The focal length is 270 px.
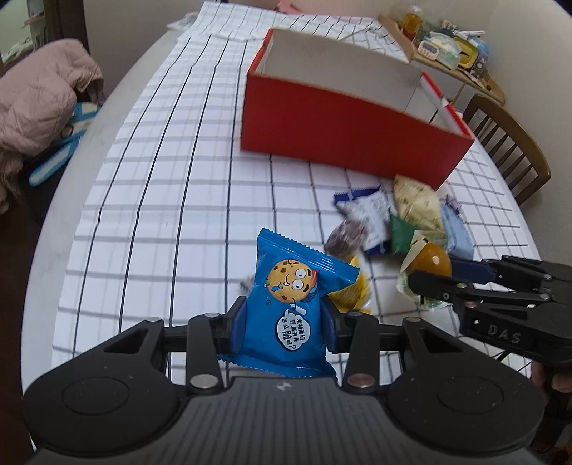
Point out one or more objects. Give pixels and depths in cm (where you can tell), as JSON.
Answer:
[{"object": "pink quilt", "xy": [39, 107]}, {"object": "blue cookie packet", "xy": [293, 300], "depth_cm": 13.6}, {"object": "wooden chair", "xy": [508, 143]}]

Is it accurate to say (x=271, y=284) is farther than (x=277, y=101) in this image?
No

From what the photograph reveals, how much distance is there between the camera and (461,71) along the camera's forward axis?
79.9 cm

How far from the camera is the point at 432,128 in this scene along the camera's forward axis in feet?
0.81

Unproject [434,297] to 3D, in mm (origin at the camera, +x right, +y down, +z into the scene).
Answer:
(116, 45, 178)

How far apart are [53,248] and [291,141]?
0.30 m

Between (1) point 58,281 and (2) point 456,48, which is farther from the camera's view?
(2) point 456,48

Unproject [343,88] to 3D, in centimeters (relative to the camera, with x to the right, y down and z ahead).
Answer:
(10.9, -27.3, 42.3)

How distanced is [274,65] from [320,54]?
8.2cm

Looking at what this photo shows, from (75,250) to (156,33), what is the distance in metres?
1.09

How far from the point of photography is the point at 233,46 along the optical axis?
20.13 inches

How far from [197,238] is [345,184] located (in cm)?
18.7

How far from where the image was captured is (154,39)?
80.6 centimetres

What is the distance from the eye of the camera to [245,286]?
0.762ft

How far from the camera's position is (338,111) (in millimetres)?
254

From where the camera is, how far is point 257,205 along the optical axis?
28.1cm

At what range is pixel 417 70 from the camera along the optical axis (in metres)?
0.36

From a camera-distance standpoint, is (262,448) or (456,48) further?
(456,48)
